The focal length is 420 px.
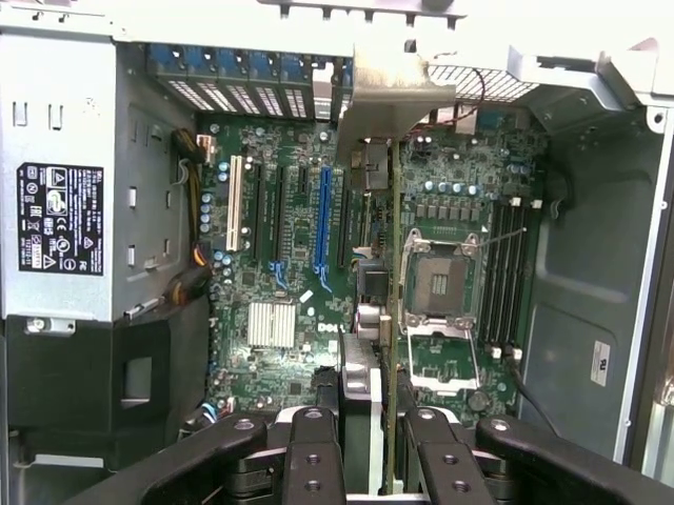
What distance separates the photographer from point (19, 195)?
9.49 inches

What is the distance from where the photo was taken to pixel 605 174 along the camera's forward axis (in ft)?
1.001

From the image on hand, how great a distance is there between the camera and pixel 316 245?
386mm

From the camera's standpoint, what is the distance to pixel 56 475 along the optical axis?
11.08 inches

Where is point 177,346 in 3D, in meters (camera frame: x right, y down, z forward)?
(-0.115, 0.065, 0.300)

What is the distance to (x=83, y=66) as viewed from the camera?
0.235 m

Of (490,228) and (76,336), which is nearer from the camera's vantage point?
(76,336)

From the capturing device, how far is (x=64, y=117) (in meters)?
0.238

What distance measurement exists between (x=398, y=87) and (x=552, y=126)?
0.948 ft

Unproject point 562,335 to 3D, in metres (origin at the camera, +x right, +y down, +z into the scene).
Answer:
(0.193, 0.066, 0.350)

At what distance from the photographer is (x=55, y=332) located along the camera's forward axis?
9.82 inches

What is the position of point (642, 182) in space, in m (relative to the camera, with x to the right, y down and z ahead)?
(0.196, -0.048, 0.261)

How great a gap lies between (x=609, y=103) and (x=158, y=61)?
0.286 metres

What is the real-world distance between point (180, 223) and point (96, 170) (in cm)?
12.3

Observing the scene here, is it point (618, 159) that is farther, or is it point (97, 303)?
point (618, 159)

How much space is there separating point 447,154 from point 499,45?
156mm

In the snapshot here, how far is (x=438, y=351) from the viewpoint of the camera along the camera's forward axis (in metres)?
0.407

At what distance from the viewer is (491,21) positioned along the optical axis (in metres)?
0.395

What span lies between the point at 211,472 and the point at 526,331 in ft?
1.255

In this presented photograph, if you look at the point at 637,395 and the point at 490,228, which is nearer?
the point at 637,395

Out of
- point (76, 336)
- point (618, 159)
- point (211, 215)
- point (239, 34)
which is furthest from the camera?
point (211, 215)

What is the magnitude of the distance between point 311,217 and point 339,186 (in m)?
0.039

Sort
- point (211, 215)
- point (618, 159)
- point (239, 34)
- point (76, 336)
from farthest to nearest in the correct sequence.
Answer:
point (211, 215)
point (618, 159)
point (76, 336)
point (239, 34)
